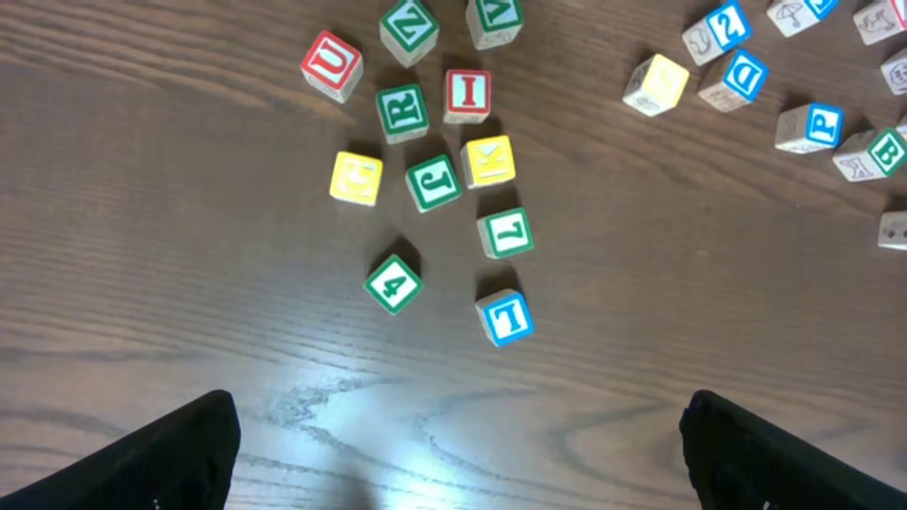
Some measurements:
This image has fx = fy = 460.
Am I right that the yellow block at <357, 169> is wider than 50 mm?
No

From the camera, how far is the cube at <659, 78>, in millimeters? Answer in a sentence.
The range from the camera to the cube at <659, 78> is 334 mm.

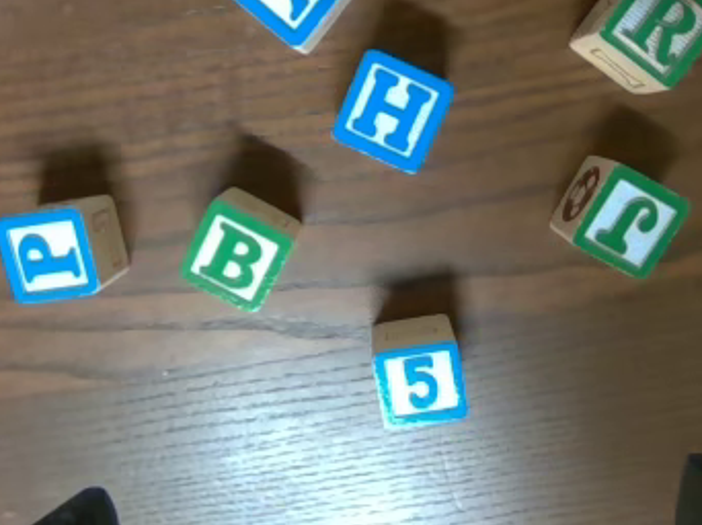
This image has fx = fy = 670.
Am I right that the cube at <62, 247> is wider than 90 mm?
No

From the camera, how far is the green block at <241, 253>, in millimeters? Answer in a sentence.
The range from the camera to the green block at <241, 253> is 221 mm.

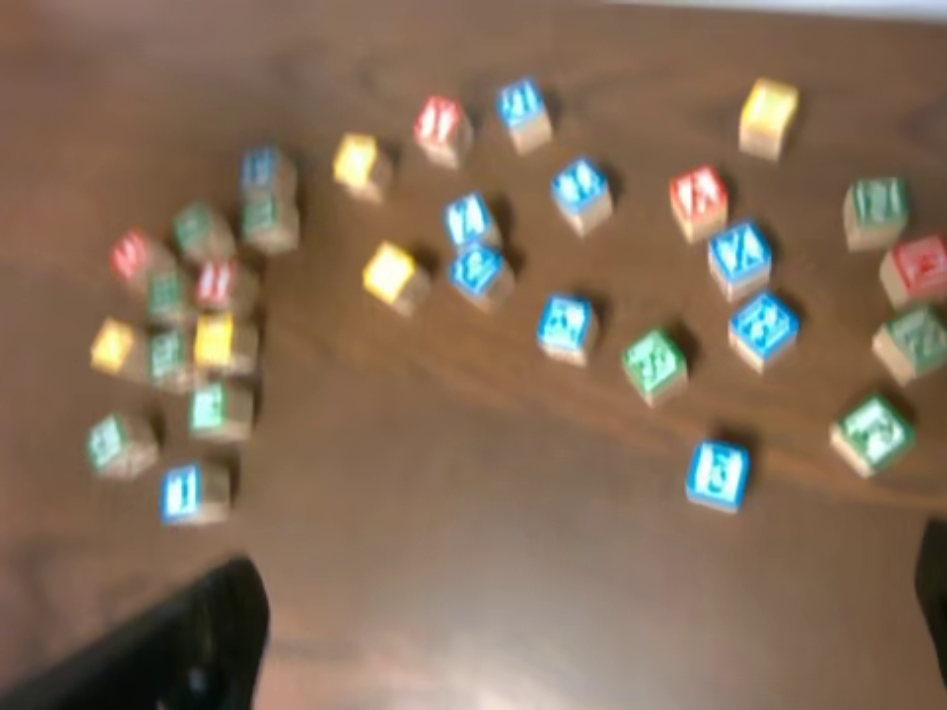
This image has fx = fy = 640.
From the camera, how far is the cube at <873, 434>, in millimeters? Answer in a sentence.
The range from the camera to the cube at <873, 434> is 353 mm.

